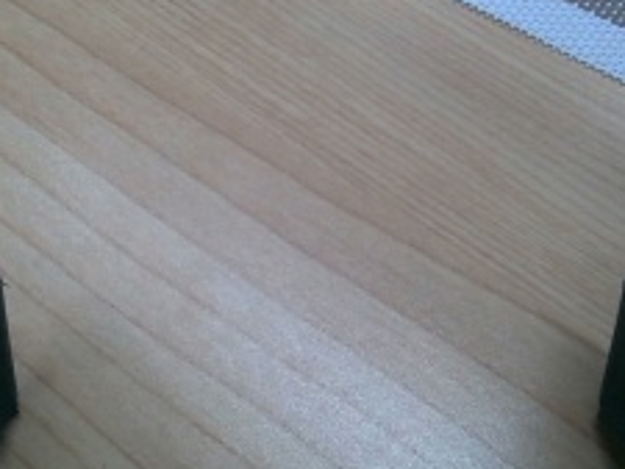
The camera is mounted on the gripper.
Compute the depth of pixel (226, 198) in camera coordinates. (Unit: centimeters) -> In camera coordinates, pixel (226, 198) has a depth of 11.4 centimeters.
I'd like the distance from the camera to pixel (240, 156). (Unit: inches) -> The camera sees pixel (240, 156) at a depth of 4.7 inches.
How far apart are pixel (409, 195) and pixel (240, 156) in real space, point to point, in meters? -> Straight-line distance, pixel (409, 195) to pixel (240, 156): 0.034 meters.
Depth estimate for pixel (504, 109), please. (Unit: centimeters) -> Relative to the camera, pixel (504, 109) sits at a depth of 13.0 centimeters.
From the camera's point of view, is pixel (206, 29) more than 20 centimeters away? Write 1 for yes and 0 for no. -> 0
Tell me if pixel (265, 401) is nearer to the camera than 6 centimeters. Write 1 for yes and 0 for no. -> 0
